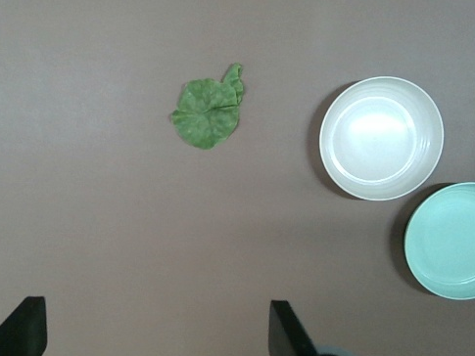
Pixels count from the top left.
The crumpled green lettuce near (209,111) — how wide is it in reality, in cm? Looks like 12.0 centimetres.
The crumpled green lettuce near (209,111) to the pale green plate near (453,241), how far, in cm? Approximately 46.8 centimetres.
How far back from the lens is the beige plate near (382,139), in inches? 24.3 inches or so.
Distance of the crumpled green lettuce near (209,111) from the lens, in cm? Around 62.2 centimetres.
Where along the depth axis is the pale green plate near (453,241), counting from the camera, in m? It's roughly 0.636 metres from the lens.
